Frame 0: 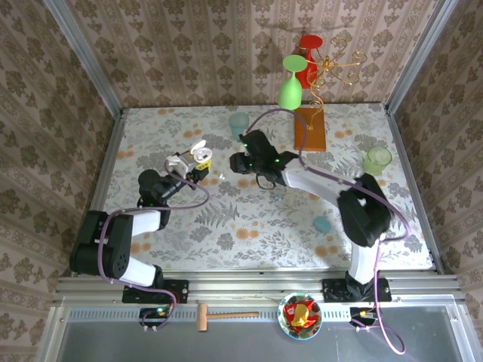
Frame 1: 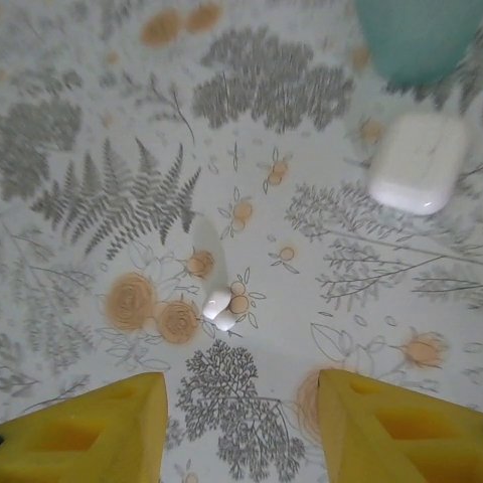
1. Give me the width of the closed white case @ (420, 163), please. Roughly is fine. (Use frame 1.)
44 millimetres
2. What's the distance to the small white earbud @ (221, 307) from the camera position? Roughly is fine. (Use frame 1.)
232 millimetres
